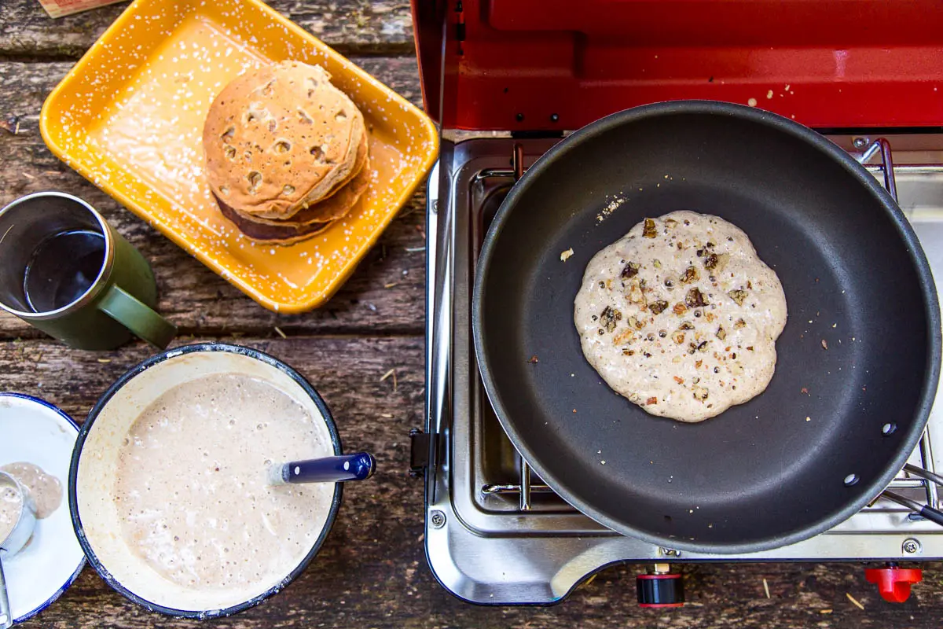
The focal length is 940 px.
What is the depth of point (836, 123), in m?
0.665
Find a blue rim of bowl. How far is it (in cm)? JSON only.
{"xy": [91, 421], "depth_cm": 63.1}
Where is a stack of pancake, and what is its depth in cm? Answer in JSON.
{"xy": [286, 152], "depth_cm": 68.0}
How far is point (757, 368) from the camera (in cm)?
64.0
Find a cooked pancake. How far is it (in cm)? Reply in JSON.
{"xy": [682, 317], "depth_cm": 65.1}
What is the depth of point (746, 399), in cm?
64.1
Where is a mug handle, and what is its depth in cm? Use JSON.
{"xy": [137, 317], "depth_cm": 64.8}
